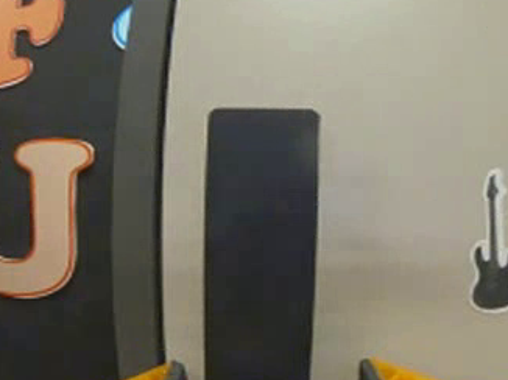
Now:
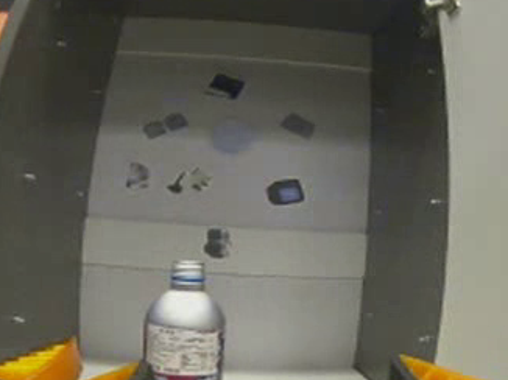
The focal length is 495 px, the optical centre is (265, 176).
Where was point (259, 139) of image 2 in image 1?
hidden
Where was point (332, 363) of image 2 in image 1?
hidden
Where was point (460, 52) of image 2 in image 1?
hidden
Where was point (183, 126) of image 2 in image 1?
hidden
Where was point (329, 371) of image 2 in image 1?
hidden
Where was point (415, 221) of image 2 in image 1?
hidden
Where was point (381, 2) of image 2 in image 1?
out of view
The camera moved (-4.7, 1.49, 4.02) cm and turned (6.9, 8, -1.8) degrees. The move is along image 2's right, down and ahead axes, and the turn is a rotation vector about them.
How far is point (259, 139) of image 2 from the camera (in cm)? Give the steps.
In image 1: hidden, so can't triangulate
Depth ≈ 71.0 cm
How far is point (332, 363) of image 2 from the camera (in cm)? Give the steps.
In image 1: hidden, so can't triangulate
Depth ≈ 66.3 cm
